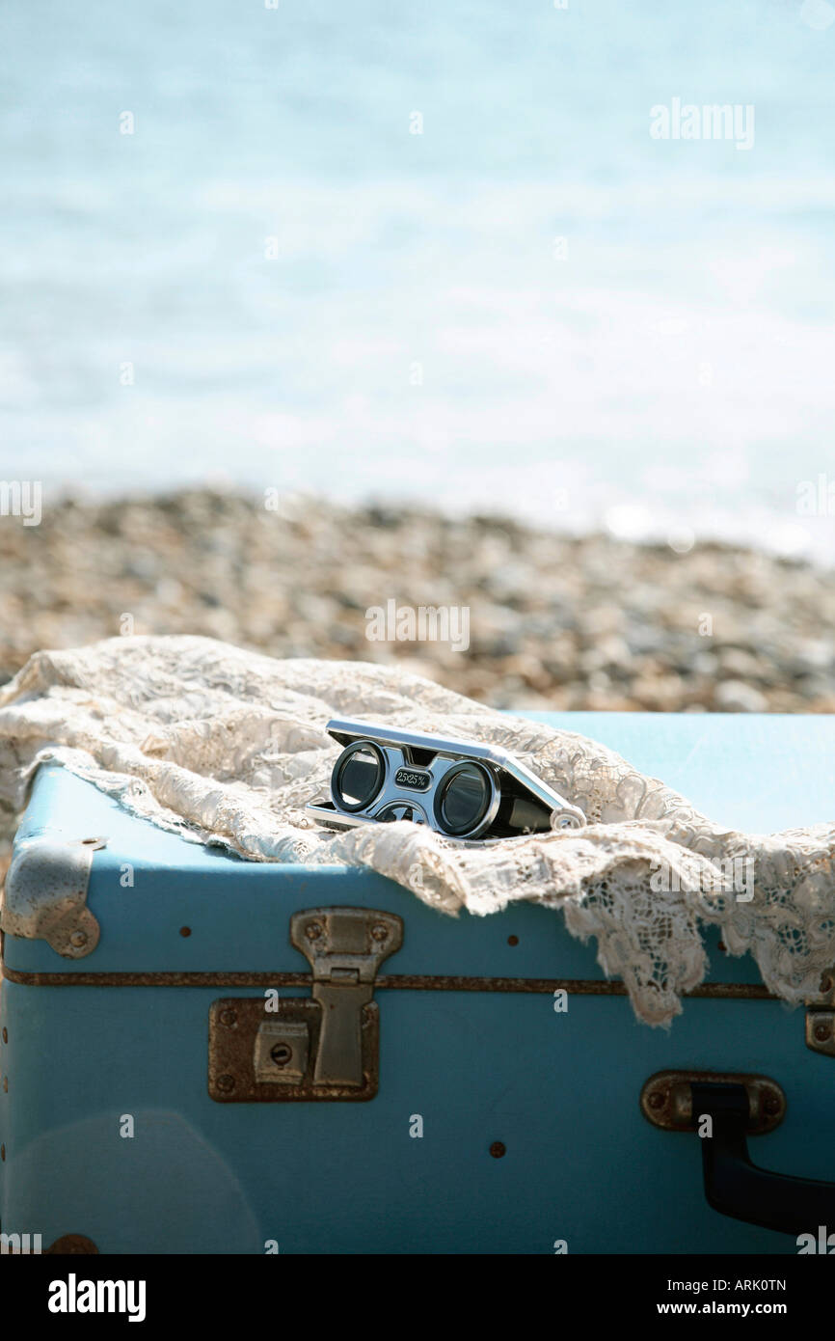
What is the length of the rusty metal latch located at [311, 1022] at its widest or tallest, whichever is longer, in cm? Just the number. 7.7
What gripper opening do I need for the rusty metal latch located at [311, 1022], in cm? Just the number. 4.4
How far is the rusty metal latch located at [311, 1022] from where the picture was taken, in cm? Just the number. 62.4
